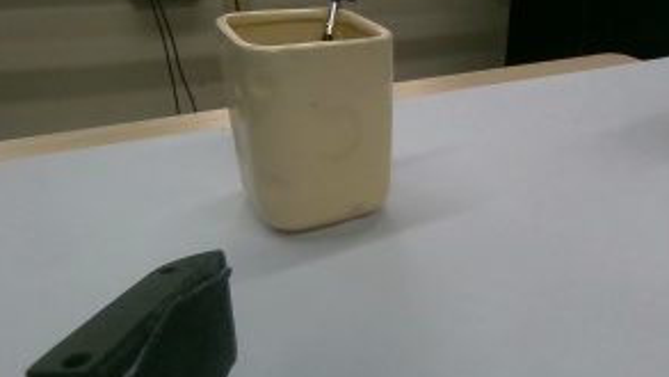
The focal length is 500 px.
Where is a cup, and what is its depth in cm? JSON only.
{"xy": [307, 83], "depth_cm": 24.2}
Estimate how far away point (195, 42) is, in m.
1.320
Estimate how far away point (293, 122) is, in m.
0.250
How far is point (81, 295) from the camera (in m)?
0.245
